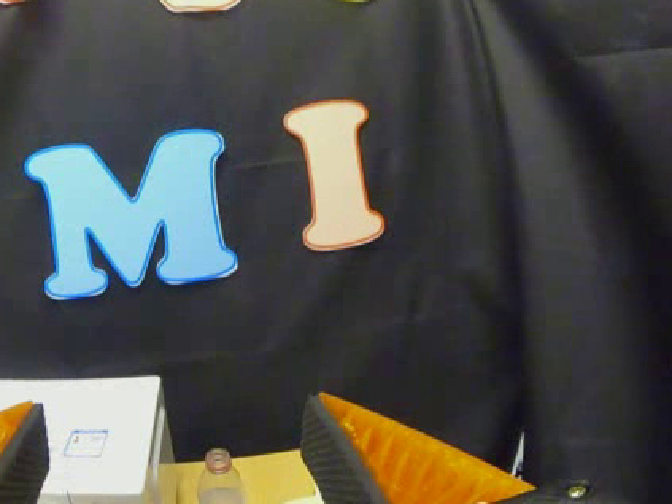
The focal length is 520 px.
- In this picture, how far from the camera is the point at (207,202)? Tell me briefly.
- Maybe 76.2 centimeters.
- Range to the point at (212,53)? Tell me briefly.
- Approximately 73.9 centimeters.
- Between the point at (21,433) and the point at (329,417), what's closest to the camera? Tell me briefly.
- The point at (21,433), it seems.
- What depth does the camera see the point at (606,207) at? Tell me briefly.
- Roughly 76.8 centimeters from the viewpoint.
- I want to know how far the point at (5,126) is from the camera. Tell me briefly.
- Somewhere near 62.8 centimeters.
- Check whether the distance from the camera to the point at (567,412) exceeds 45 centimeters.
- yep
